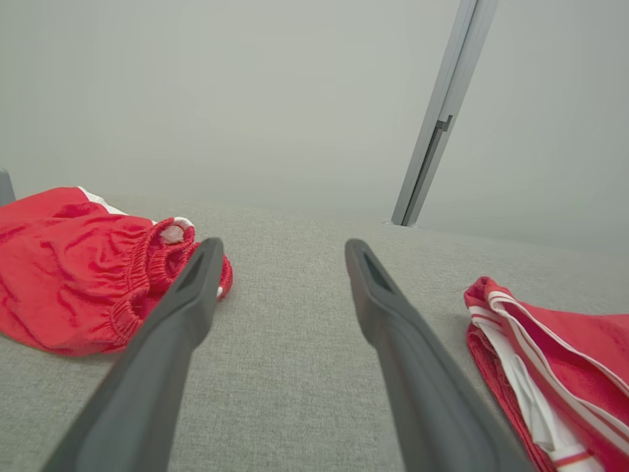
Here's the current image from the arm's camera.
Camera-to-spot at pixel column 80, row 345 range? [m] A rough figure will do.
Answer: Approx. 0.19 meters.
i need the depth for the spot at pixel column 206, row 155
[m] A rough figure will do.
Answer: Approx. 0.71 meters.
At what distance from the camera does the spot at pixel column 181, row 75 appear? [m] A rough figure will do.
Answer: Approx. 0.63 meters.
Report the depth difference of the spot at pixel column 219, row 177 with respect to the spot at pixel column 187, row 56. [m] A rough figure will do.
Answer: Approx. 0.13 meters.
